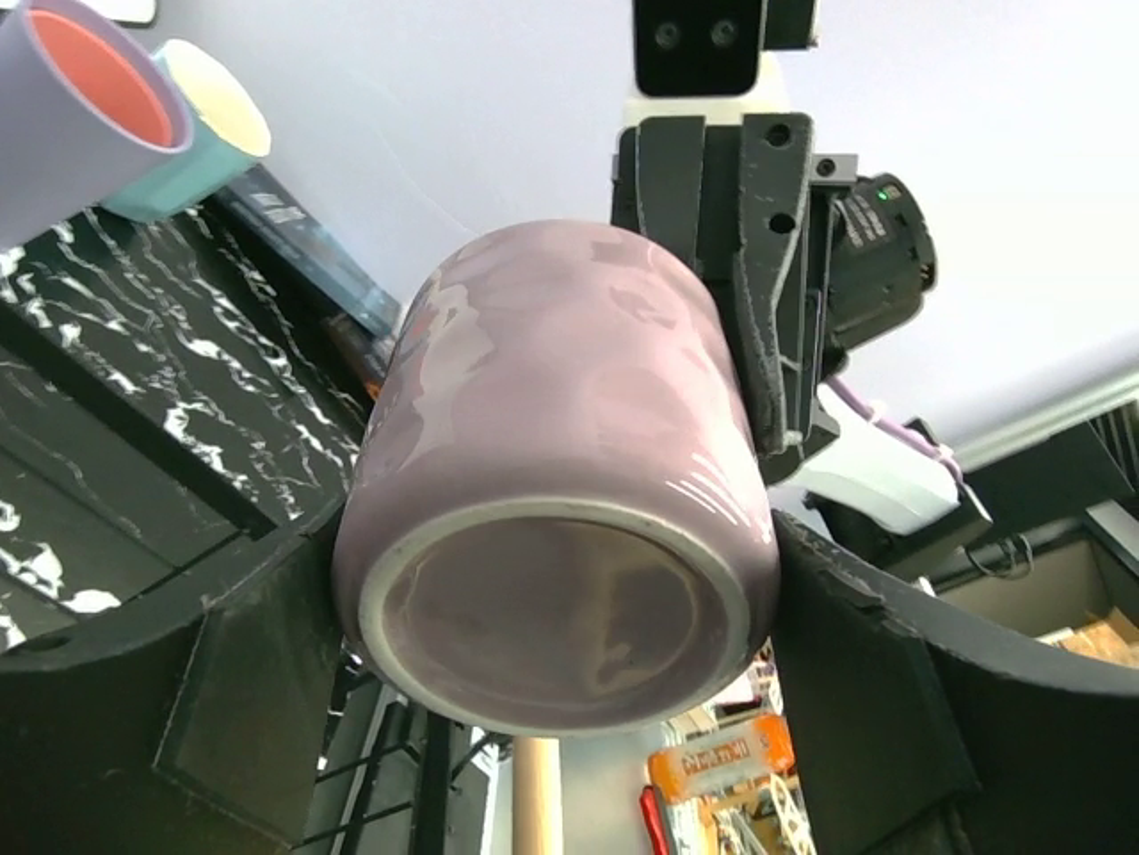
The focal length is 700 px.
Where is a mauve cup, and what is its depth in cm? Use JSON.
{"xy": [556, 565], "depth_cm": 11.7}
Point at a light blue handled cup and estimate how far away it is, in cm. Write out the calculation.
Position in the image: (232, 129)
Edges: (172, 215), (224, 67)
Span in pixels = √((224 − 172)² + (215 − 67)²) = 157 px
Physical span ≈ 10.9 cm
Distance from the camera = focal length × physical span / span in pixels = 700 × 10.9 / 157 = 48.6 cm
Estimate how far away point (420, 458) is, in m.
0.109
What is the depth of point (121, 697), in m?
0.065
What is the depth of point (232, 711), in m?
0.087
